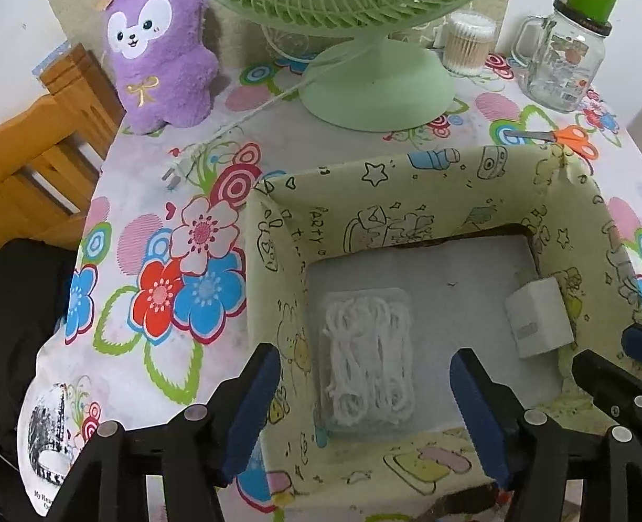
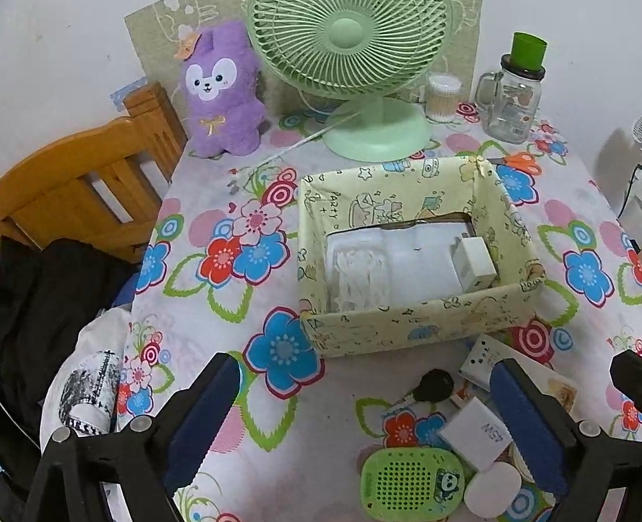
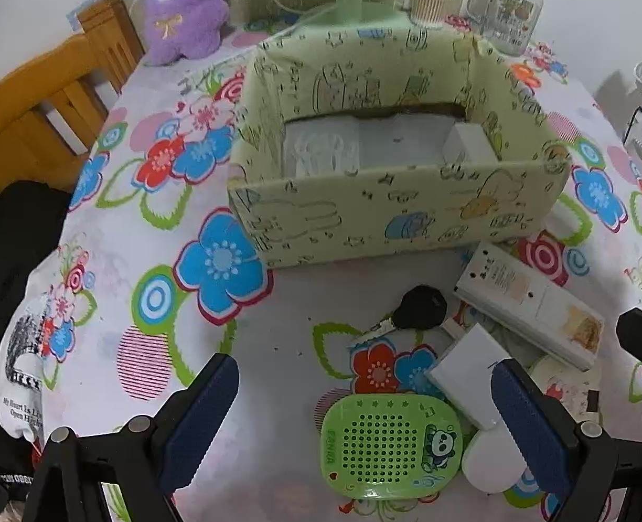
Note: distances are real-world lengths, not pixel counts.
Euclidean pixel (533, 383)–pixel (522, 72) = 445 mm
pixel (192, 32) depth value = 336 mm
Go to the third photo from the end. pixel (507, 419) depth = 66 mm
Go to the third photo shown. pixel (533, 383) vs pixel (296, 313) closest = pixel (533, 383)
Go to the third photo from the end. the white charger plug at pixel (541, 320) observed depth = 160 mm
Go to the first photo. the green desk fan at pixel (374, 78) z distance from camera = 294 mm
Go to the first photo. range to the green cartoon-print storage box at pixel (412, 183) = 162 mm
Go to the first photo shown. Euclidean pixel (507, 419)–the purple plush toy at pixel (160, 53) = 384 mm
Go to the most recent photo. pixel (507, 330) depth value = 201 mm
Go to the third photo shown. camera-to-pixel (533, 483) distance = 152 mm
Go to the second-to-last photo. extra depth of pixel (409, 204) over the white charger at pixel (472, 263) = 46 mm
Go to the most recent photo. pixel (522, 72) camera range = 326 mm
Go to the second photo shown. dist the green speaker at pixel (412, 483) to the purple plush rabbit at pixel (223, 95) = 536 mm
